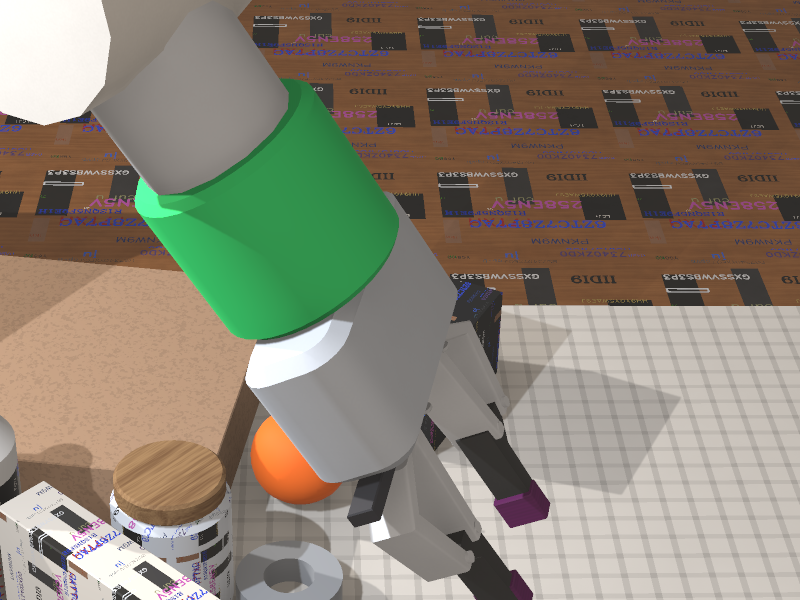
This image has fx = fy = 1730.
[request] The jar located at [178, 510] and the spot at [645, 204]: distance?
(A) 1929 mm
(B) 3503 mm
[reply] A
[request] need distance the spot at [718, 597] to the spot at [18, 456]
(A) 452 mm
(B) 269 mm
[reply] A
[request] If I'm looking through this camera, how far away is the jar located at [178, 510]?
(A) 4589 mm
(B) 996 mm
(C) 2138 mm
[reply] B
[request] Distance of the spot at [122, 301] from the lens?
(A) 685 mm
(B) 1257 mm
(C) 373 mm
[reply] B
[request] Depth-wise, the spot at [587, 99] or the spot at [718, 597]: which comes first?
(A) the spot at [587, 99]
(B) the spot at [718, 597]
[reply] B
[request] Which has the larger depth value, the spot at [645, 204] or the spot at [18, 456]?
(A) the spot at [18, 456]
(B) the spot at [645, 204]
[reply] B
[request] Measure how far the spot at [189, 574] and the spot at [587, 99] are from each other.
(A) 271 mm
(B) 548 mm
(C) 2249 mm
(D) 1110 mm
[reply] C
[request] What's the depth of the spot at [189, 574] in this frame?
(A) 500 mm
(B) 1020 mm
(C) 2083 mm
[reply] B
